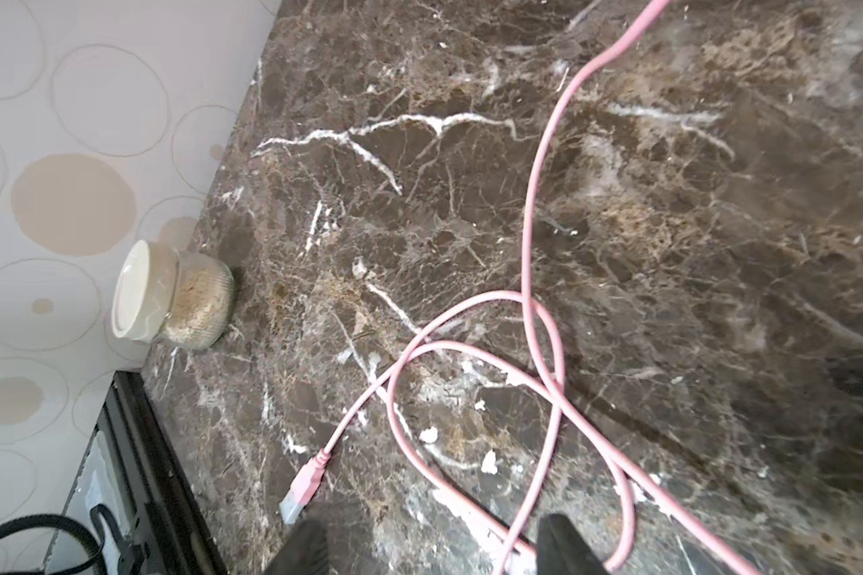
- From the viewpoint of someone facing the lens, which side is the cream lid seen at <146, 290> on when compared to the plug seen at <301, 497>, left or right?
- right
- To approach the cream lid seen at <146, 290> from the side facing the plug seen at <301, 497>, do I come in from the left or right, in the camera view?
- right
